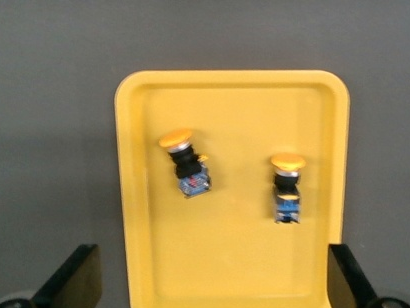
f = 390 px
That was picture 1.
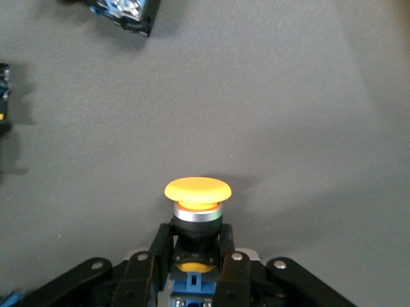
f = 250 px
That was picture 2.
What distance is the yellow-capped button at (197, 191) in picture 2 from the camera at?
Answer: About 5.5 in.
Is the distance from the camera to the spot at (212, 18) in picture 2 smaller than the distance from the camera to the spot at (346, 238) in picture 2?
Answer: Yes.
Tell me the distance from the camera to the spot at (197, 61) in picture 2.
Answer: About 6.7 in.
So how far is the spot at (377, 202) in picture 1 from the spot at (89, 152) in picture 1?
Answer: About 14.7 in.
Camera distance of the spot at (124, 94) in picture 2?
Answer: About 6.8 in.
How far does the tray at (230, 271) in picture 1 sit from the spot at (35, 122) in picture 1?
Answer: About 12.4 in.
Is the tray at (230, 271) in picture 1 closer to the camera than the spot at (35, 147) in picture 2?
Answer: No.
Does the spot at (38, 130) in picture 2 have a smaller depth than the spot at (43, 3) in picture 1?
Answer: Yes.
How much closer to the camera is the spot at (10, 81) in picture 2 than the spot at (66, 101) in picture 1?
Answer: 12.1 in.
